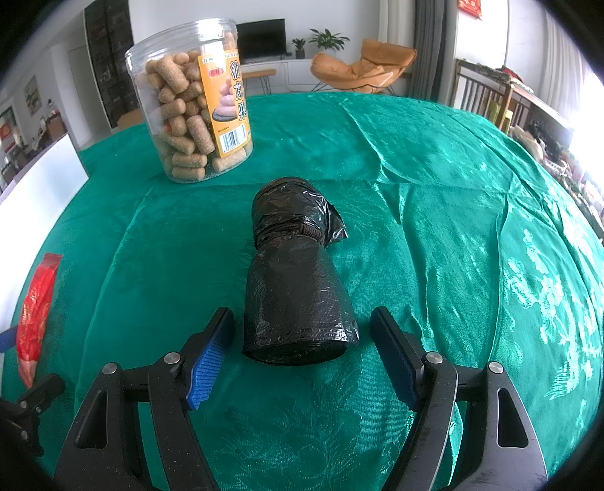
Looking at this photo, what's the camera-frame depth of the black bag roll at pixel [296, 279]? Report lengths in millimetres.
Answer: Approximately 98 millimeters.
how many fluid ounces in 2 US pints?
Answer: 32 fluid ounces
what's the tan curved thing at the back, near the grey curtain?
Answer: It's a tan lounge chair.
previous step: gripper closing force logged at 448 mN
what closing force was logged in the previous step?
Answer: 448 mN
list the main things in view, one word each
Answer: Jar, bundle, cloth, packet, chair, plants, curtain, gripper
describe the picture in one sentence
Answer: A gripper is open around a black plastic bundle on a shiny green cloth, with a clear jar of brown snack sticks behind it and a living room in the background.
